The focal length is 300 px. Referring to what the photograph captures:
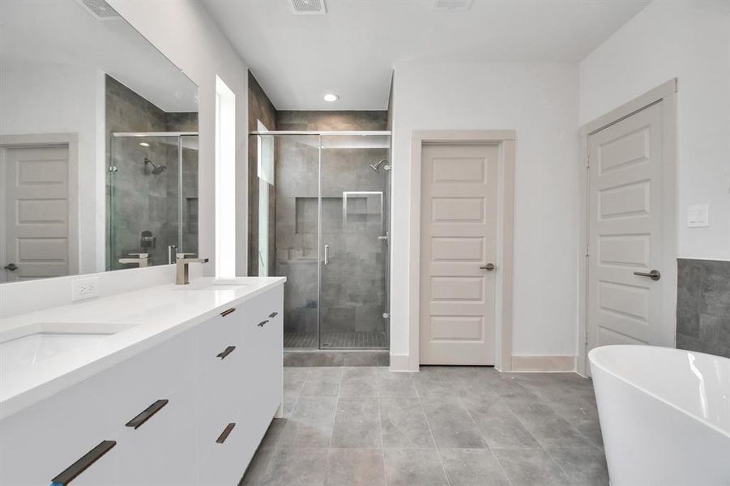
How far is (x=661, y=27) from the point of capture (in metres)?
1.94

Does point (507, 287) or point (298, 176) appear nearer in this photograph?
point (507, 287)

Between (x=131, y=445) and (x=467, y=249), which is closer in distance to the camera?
(x=131, y=445)

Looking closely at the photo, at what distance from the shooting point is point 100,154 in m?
1.24

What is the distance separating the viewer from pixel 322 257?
324cm

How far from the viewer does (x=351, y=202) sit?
10.7 feet

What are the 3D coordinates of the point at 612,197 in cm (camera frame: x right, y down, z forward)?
(193, -36, 234)

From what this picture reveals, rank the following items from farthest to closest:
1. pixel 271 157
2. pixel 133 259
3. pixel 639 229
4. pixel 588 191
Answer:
pixel 271 157 → pixel 588 191 → pixel 639 229 → pixel 133 259

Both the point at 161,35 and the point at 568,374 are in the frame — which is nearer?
the point at 161,35

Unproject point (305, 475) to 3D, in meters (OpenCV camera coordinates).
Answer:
(-0.29, 1.13, 1.46)

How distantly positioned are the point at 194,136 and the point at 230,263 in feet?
3.76

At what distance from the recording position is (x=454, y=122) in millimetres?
2697

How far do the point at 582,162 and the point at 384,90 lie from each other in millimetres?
2035

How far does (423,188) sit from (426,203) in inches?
5.8

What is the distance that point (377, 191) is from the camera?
326 cm

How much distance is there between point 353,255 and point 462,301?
120cm

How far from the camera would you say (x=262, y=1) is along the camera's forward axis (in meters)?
2.01

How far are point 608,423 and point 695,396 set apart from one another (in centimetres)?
57

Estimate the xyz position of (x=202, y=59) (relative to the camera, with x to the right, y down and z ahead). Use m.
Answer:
(-1.10, -1.25, 2.04)

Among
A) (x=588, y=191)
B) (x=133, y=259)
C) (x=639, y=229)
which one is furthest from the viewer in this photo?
(x=588, y=191)

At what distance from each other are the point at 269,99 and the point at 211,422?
3.37 m

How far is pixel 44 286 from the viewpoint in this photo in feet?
3.44

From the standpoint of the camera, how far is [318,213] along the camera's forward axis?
10.6 ft
